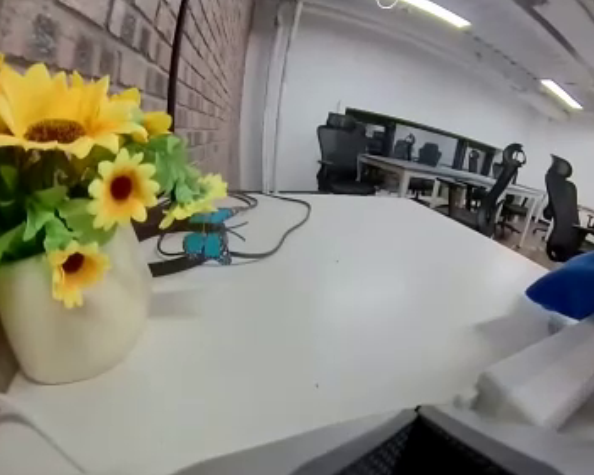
Give me the range from the camera to the spot at pixel (x=373, y=159). Use cm.

261

Give me the range from the camera to the spot at pixel (x=584, y=242). Use cm.

111

Give me the range from the camera to the spot at pixel (x=322, y=158). Use cm.

275

Give me the range from the camera to the spot at pixel (x=374, y=75). Use cm.

328

